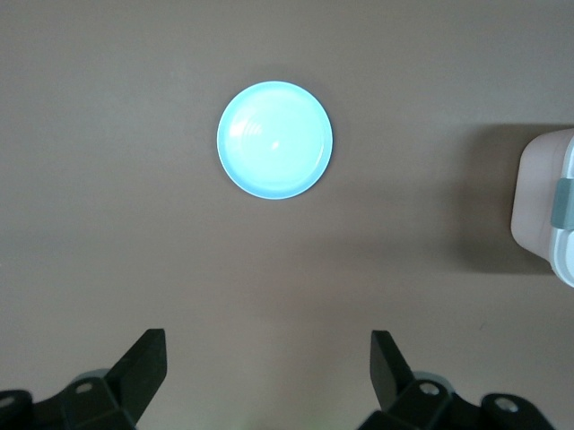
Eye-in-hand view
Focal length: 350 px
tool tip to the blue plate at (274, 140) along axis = 42.0 centimetres
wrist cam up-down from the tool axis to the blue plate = up 15.5 centimetres
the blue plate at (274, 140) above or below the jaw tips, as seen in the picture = above
